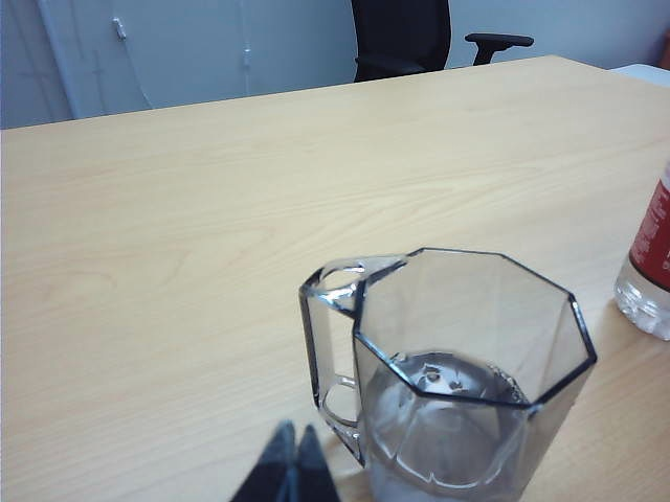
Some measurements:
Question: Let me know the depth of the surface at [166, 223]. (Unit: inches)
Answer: Around 16.4 inches.

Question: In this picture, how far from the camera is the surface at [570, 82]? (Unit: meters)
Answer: Around 0.773 meters.

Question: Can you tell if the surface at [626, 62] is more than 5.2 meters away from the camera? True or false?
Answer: False.

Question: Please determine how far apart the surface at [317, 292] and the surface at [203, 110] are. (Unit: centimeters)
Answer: Around 55.8 centimeters.

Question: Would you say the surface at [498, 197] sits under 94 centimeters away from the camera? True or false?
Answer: True.

